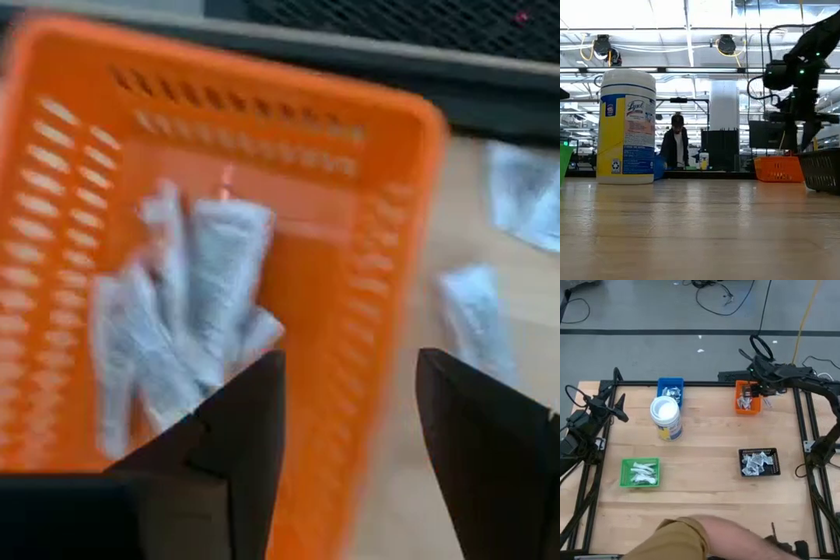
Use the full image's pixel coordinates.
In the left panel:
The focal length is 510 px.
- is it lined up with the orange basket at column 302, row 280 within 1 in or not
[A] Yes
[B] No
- A
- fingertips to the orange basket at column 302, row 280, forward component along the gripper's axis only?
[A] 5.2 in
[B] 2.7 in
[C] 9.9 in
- B
